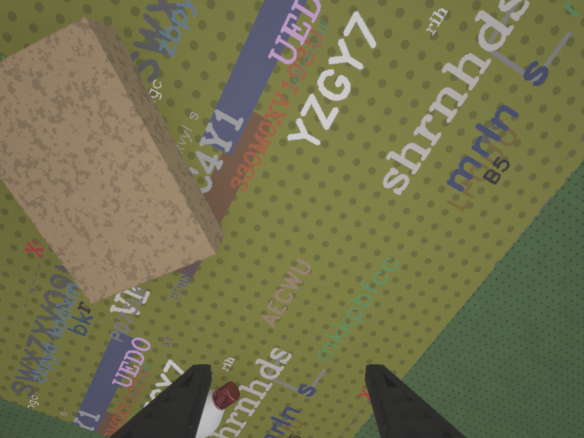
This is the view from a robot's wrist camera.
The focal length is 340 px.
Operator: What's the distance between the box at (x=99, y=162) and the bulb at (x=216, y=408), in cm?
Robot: 15.1
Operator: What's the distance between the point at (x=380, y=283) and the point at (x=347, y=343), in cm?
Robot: 4.5
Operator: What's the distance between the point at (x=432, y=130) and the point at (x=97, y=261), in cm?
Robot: 17.4
